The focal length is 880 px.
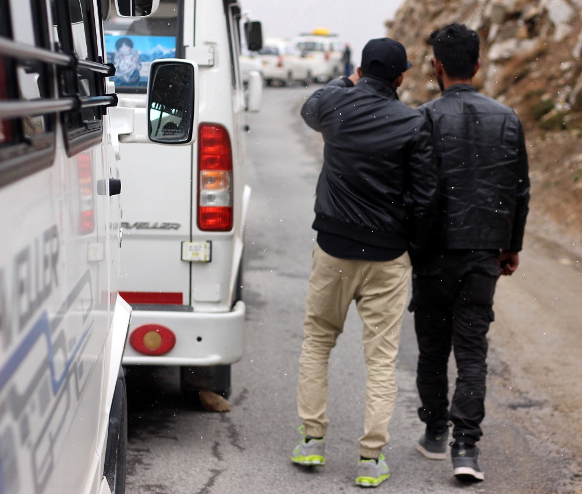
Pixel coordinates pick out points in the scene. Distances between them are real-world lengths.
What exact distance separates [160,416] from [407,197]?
1.98 metres

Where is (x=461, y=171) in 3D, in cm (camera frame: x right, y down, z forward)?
(81, -36, 419)

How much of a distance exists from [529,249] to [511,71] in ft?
27.4

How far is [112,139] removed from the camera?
3299 mm

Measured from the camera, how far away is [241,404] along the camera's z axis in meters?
5.30

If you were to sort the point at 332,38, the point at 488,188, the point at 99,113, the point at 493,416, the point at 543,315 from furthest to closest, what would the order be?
the point at 332,38 → the point at 543,315 → the point at 493,416 → the point at 488,188 → the point at 99,113

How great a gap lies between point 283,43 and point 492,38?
2387cm

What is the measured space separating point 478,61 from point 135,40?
5.73 feet

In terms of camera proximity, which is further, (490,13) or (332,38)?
(332,38)

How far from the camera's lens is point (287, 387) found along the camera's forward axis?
5.66m

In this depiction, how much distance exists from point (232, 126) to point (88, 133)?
211 cm

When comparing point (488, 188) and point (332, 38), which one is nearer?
point (488, 188)

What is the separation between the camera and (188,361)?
14.7 ft

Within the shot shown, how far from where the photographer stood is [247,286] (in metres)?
8.51

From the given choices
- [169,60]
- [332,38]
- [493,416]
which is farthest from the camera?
[332,38]

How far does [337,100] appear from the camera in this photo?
416 cm

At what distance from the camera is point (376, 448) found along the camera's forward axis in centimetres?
422

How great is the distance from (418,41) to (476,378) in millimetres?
25849

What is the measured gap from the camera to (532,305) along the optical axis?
7.75m

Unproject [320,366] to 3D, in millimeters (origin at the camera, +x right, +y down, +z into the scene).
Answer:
(147, 598, 4406)

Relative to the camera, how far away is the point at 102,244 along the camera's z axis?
2.67 metres

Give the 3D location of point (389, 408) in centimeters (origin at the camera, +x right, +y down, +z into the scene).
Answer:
(47, 77, 422)

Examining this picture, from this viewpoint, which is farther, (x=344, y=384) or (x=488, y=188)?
(x=344, y=384)
